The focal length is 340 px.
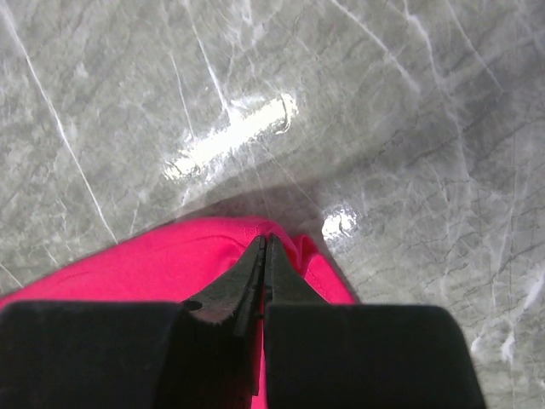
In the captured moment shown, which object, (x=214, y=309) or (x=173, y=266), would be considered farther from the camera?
(x=173, y=266)

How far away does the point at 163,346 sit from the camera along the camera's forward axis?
3.2cm

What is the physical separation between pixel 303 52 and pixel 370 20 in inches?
1.23

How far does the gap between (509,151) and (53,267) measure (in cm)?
32.4

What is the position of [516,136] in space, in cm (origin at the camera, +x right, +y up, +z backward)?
(10.2, 2.8, -14.2)

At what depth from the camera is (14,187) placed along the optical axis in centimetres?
24.7

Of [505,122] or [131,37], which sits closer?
[505,122]

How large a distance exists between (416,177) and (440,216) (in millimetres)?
24

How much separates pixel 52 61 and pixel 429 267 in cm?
24.3

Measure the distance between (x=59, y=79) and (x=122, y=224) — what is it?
0.318 feet

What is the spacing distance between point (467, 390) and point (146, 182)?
0.683 ft

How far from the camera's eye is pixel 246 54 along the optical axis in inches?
6.32

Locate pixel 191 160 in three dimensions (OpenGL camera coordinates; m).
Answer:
(-0.051, 0.024, -0.194)

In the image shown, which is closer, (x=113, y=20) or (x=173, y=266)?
(x=113, y=20)

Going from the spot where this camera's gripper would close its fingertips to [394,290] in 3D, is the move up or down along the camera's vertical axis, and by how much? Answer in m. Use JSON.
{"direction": "down", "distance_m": 0.032}

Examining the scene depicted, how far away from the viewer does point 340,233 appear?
184 mm

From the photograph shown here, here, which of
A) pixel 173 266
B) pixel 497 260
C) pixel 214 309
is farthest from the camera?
pixel 173 266

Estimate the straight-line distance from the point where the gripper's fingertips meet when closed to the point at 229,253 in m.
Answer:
0.069

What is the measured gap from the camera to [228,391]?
62 mm

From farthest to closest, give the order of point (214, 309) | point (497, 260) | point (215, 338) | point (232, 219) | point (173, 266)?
point (173, 266) → point (232, 219) → point (497, 260) → point (214, 309) → point (215, 338)

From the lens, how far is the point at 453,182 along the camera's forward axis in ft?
0.515

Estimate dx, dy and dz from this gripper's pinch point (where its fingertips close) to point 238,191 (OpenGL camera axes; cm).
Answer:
(-1.8, 2.5, -4.3)

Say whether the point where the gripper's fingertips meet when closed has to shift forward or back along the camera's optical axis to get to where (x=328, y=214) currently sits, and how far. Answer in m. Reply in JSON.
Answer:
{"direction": "forward", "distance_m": 0.033}

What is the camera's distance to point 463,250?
0.553ft

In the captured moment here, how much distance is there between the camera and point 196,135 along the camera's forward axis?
0.610ft

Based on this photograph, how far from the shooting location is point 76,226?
9.64 inches

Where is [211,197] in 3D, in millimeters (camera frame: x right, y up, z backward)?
(-40, 3, -200)
